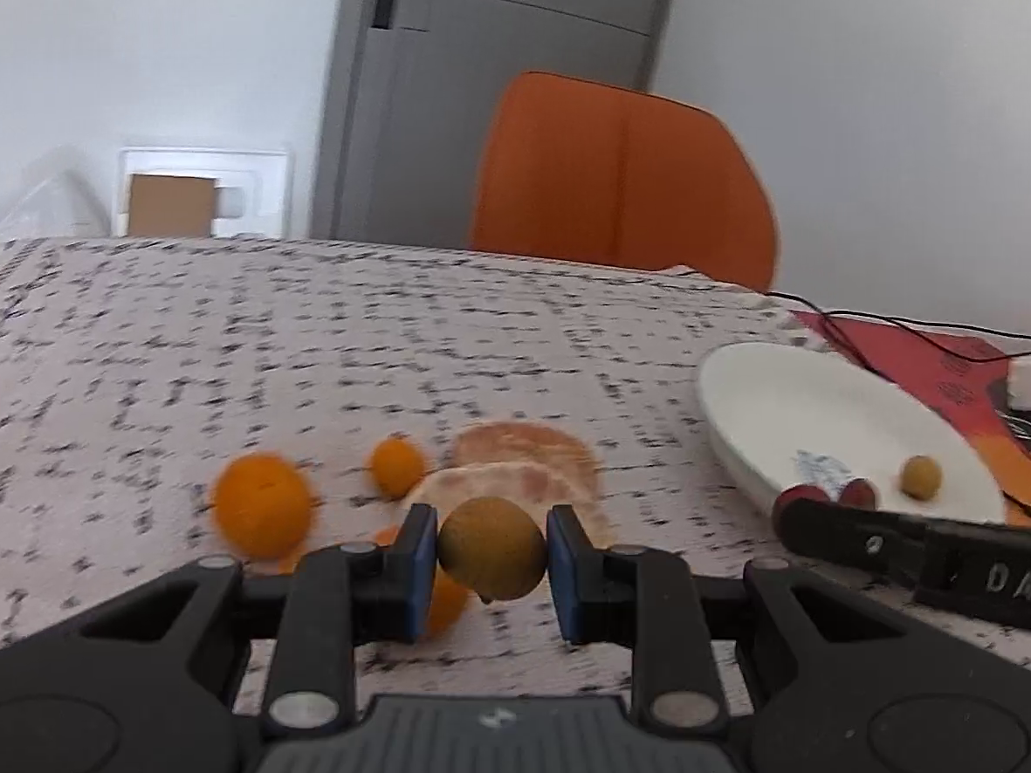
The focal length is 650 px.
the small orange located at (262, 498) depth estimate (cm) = 21.3
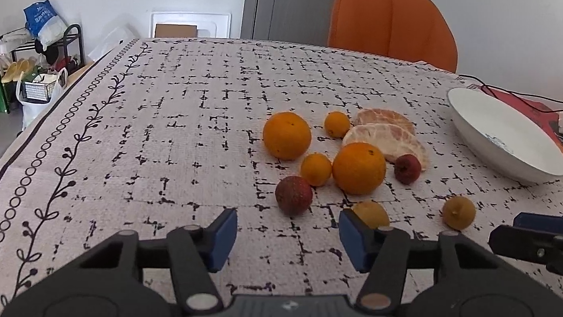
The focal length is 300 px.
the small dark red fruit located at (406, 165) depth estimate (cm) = 23.5
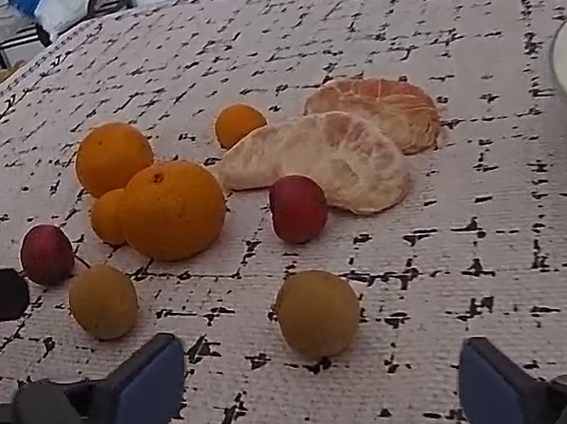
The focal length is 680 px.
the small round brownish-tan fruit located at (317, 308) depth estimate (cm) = 19.7
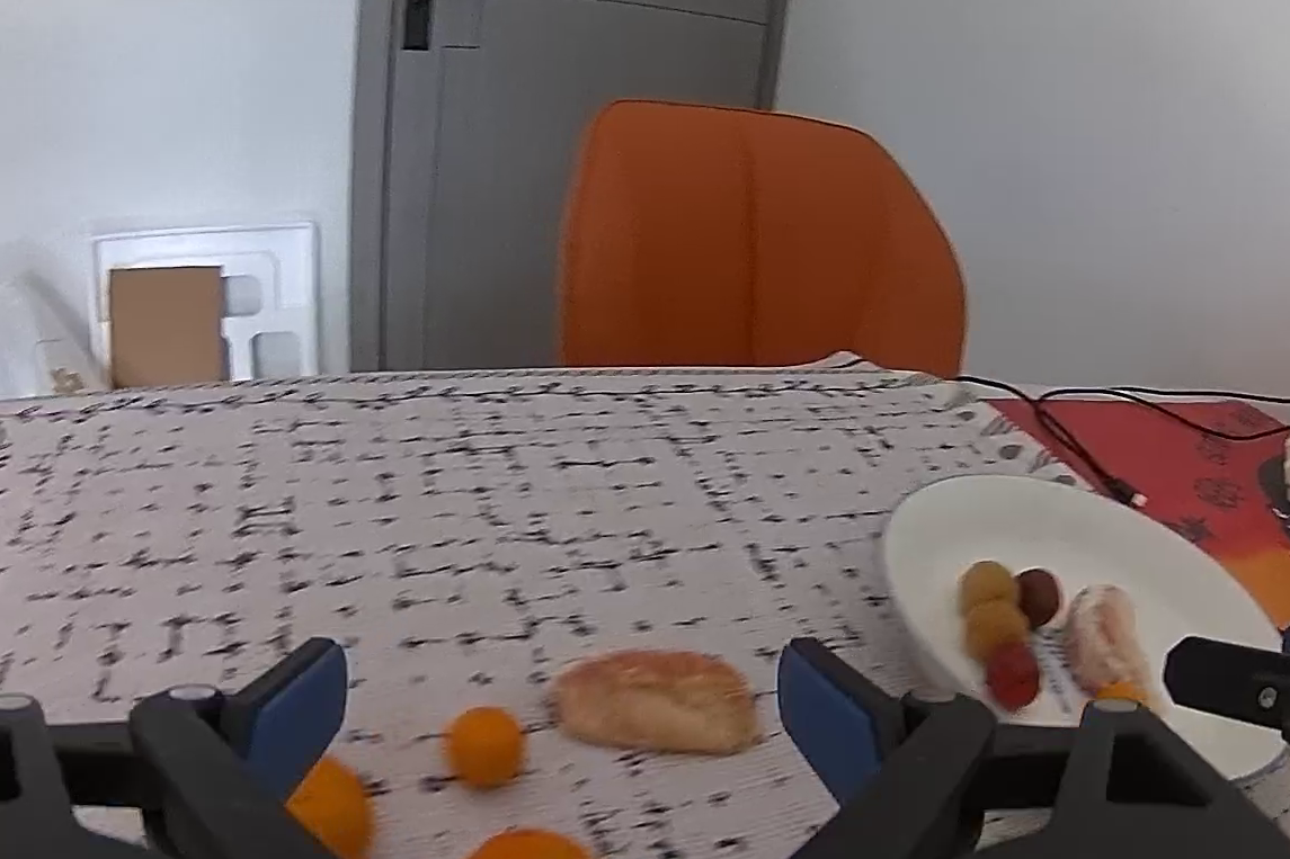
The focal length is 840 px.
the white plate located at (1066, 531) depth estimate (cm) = 36.0
